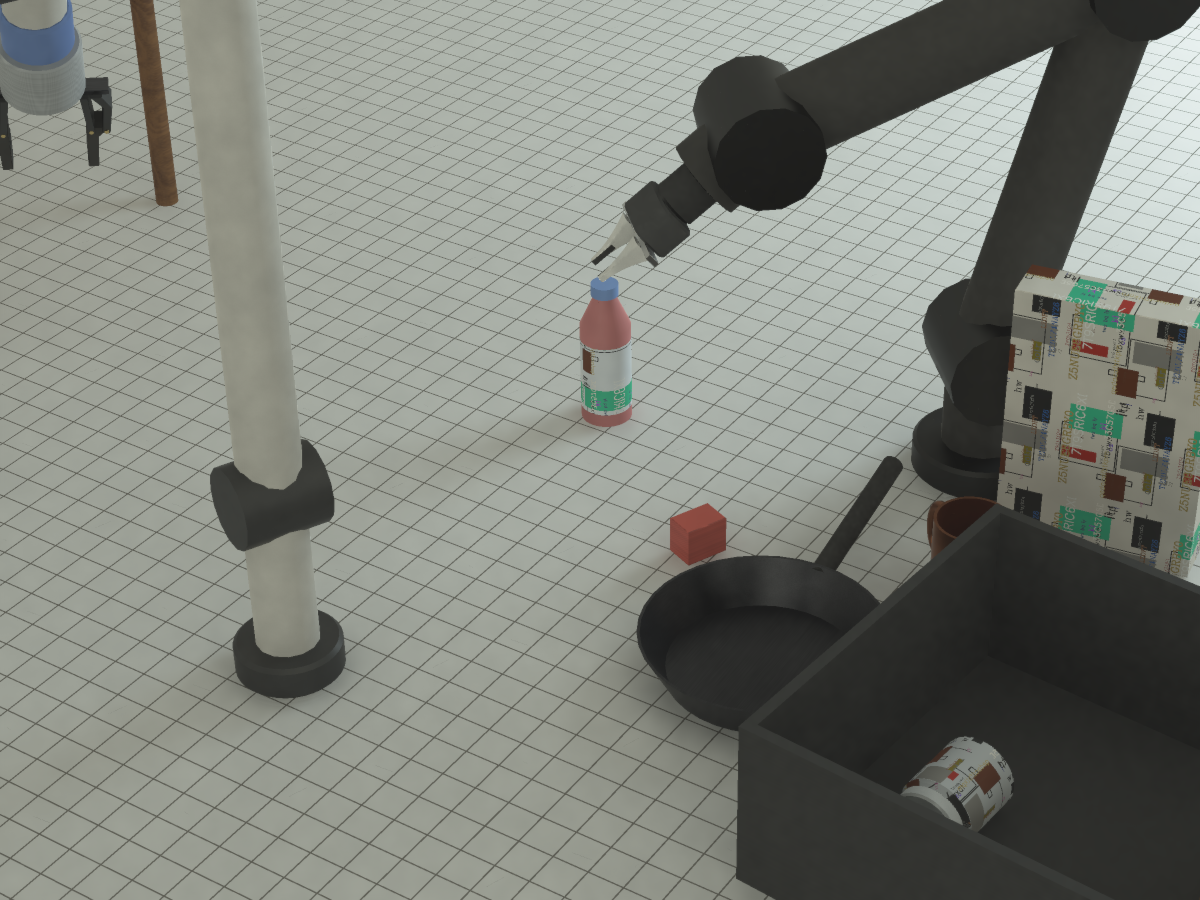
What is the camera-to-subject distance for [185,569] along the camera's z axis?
2.542 metres

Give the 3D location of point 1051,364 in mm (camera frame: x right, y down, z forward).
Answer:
(437, -83, 2440)

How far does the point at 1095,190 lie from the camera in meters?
3.174

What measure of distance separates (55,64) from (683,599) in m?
0.797

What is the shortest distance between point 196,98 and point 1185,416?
989mm

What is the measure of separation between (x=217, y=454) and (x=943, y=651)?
0.850 meters

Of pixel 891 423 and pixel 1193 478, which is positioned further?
pixel 891 423

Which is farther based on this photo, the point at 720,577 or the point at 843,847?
the point at 720,577

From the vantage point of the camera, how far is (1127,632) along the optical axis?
2273 millimetres

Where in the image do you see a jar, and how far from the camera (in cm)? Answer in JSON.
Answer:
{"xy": [963, 783], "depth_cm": 214.8}

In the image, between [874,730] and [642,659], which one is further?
[642,659]

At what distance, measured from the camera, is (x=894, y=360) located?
9.343 ft

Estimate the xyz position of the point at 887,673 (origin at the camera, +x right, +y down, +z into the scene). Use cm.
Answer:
(25.5, 19.8, 223.2)

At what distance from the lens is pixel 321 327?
115.35 inches

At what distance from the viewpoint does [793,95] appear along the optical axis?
238.4 centimetres

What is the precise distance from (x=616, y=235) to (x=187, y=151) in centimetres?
101.6

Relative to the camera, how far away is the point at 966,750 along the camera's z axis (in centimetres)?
217.9

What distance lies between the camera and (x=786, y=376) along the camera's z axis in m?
2.824

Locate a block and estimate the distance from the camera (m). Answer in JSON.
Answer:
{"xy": [698, 534], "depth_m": 2.517}
